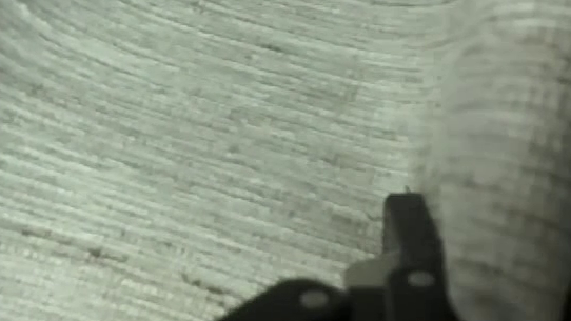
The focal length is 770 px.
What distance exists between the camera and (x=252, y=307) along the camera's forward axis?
4.69 inches

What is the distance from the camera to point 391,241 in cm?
15.2

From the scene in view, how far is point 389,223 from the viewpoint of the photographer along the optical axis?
6.24 inches

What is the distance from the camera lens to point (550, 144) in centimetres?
12.6

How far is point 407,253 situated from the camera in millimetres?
139

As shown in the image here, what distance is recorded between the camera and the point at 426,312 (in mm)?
118

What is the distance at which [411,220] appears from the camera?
0.152m

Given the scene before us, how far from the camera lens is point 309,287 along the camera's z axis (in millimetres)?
122
